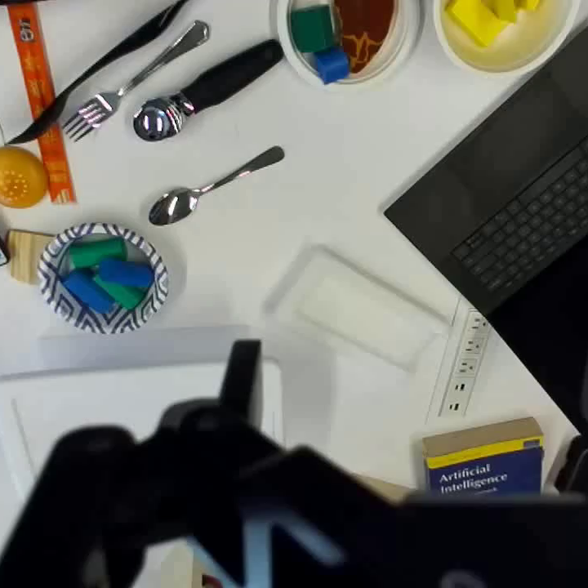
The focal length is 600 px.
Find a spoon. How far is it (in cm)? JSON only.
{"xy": [179, 201], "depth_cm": 72.7}
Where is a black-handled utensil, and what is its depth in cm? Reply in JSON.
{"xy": [161, 117], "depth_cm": 64.8}
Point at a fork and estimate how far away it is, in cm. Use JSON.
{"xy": [99, 107], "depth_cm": 65.9}
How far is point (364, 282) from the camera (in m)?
0.798
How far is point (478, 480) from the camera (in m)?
0.990
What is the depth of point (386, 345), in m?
0.862
